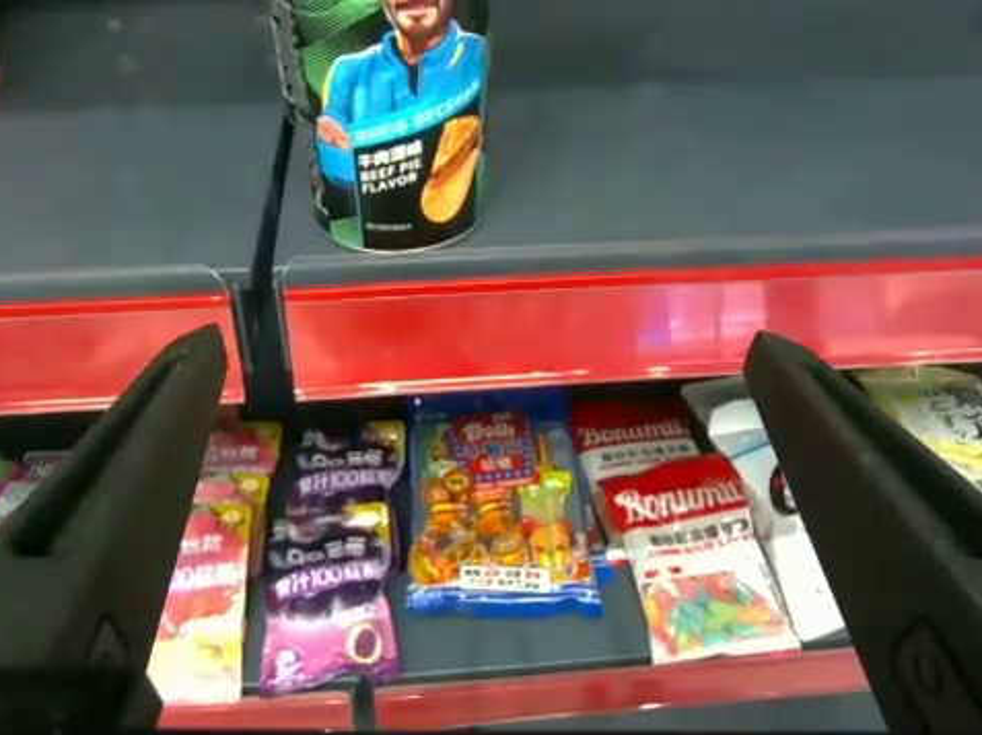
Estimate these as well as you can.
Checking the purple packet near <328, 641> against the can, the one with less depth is the can.
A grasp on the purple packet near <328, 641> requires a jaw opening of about 96 mm.
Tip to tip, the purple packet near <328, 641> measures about 140 mm.
